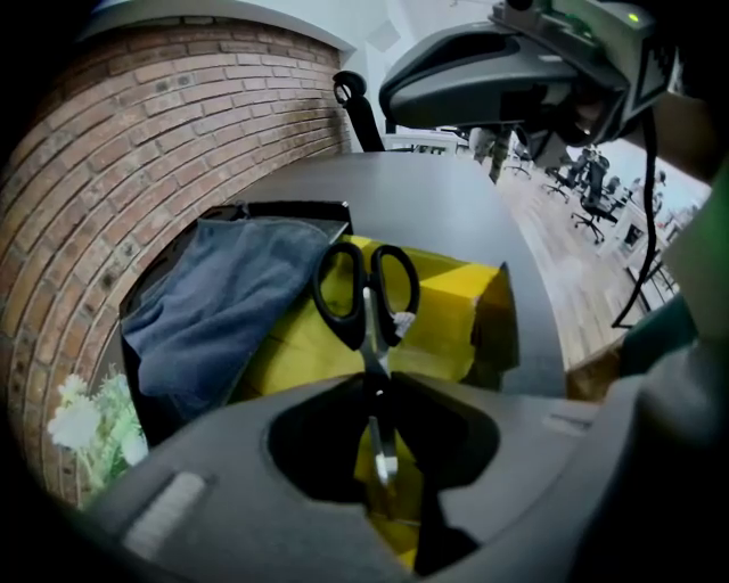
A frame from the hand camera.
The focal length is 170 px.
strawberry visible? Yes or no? no
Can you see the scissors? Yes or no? yes
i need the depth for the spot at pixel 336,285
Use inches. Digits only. 6.7
